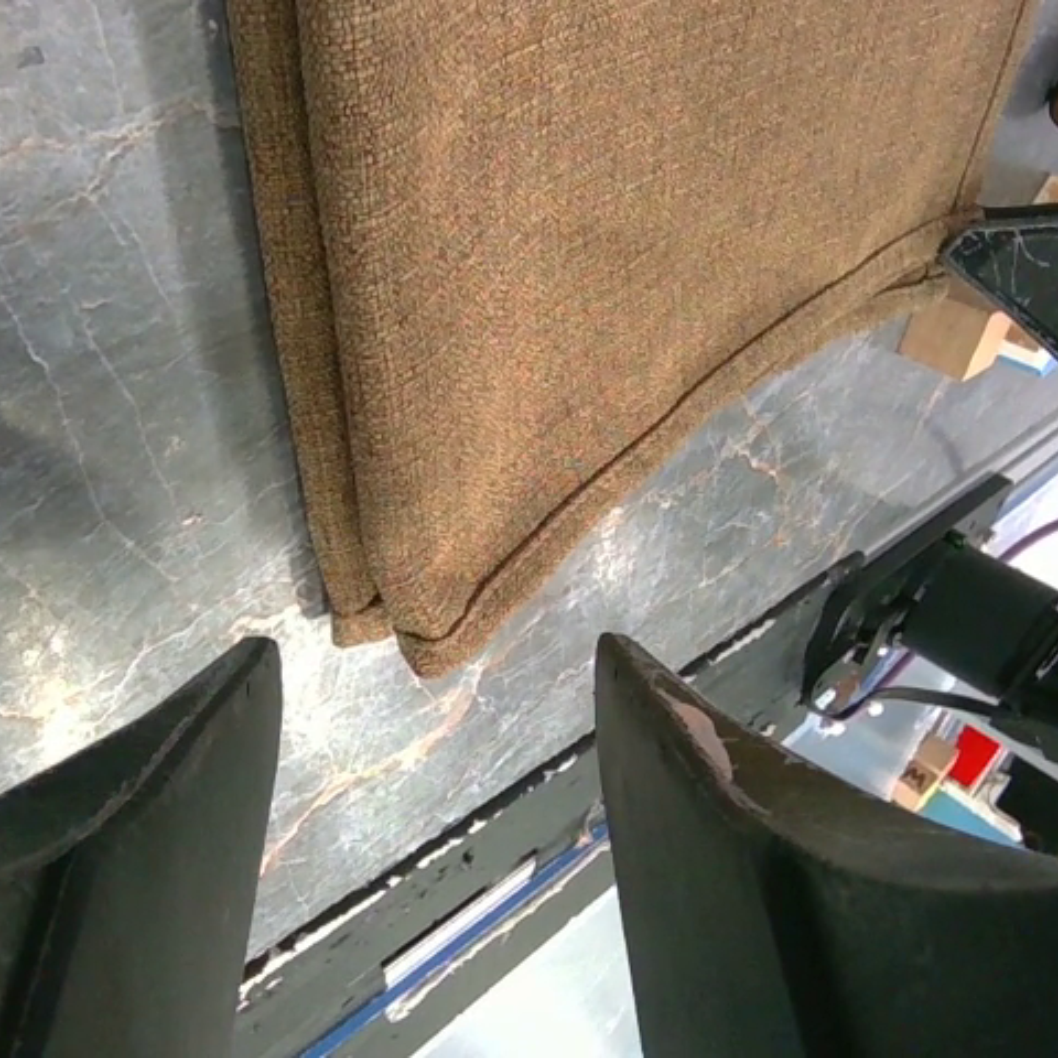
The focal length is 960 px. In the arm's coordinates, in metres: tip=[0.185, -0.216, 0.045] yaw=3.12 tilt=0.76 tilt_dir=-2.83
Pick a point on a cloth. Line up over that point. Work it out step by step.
Cloth: pixel (602, 197)
Spot straight below the gripper: (288, 536)
Error right in the image ≈ 0.070 m
Error up in the image ≈ 0.048 m
Image right, in the arm's axes = (cos(yaw), sin(yaw)) = (cos(3.12), sin(3.12)) = (-1.000, 0.022)
Image up, in the arm's axes = (-sin(yaw), cos(yaw)) = (-0.022, -1.000)
Move = error right · image right + error up · image up = 0.070 · (-1.000, 0.022) + 0.048 · (-0.022, -1.000) = (-0.071, -0.046) m
Goal = tip + move = (0.185, -0.216) + (-0.071, -0.046) = (0.114, -0.262) m
Distance to move = √((-0.071)² + (-0.046)²) = 0.085 m
Lined up already (within 0.02 m)? 0.085 ≥ 0.02, so no
